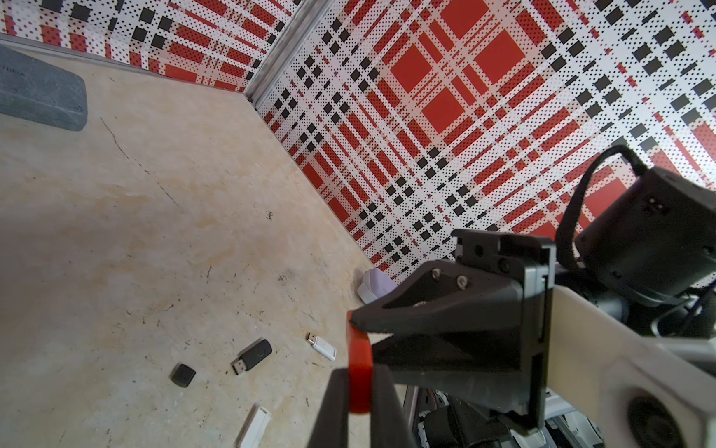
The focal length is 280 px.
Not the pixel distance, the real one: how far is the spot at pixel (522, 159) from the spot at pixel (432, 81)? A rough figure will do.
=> 26cm
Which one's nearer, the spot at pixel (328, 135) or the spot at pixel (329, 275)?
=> The spot at pixel (329, 275)
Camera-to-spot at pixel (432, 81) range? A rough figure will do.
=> 63cm
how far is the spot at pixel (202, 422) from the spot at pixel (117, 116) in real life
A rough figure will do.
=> 39cm
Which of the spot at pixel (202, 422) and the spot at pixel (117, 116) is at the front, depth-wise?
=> The spot at pixel (202, 422)
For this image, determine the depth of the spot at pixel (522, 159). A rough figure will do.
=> 61cm
